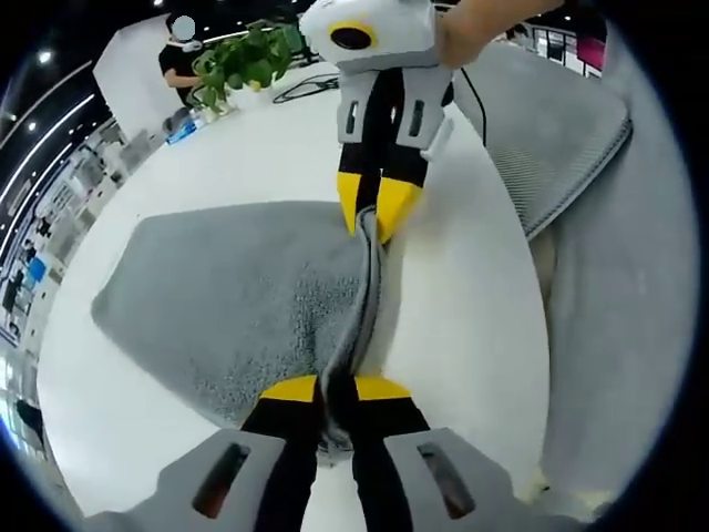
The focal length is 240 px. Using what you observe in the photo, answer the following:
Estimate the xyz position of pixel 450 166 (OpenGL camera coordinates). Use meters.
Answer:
(0.114, 0.110, -0.219)

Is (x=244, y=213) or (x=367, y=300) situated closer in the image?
(x=367, y=300)

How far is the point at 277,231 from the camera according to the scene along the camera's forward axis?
18.5 centimetres

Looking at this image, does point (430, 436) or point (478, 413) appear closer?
point (430, 436)

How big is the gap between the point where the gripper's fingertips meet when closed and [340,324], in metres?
0.021

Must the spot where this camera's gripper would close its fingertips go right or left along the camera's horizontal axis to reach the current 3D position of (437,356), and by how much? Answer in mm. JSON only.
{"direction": "right", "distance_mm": 56}

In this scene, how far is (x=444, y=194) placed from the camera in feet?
0.641

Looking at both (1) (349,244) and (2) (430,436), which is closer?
(2) (430,436)

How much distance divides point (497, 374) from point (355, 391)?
8.9cm

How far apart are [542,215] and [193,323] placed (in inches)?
11.68

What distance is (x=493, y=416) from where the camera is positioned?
0.309 ft

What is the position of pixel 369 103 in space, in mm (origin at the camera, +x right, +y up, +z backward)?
(17, 117, -136)

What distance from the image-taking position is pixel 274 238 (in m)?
0.181

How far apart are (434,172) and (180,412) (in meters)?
0.319

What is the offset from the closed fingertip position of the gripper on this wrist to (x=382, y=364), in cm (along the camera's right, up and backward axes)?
(2.4, -0.5, -0.2)

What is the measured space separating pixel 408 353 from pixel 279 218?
0.146m

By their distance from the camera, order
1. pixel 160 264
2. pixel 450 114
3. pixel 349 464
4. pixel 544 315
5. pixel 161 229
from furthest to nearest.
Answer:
1. pixel 450 114
2. pixel 161 229
3. pixel 160 264
4. pixel 544 315
5. pixel 349 464

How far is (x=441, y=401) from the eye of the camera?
0.353 feet

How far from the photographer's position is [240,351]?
0.425ft

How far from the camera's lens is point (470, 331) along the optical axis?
126 millimetres

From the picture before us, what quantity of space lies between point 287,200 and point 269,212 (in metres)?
0.035

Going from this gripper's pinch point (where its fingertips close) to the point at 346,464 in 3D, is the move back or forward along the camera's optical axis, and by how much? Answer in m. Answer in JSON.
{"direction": "back", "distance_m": 0.030}

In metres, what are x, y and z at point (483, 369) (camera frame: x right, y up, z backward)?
(0.082, -0.059, -0.111)

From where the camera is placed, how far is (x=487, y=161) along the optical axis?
0.715 feet

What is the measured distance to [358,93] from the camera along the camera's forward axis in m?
0.136

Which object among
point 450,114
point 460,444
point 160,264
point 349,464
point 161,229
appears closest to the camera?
point 460,444

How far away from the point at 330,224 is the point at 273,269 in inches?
2.22
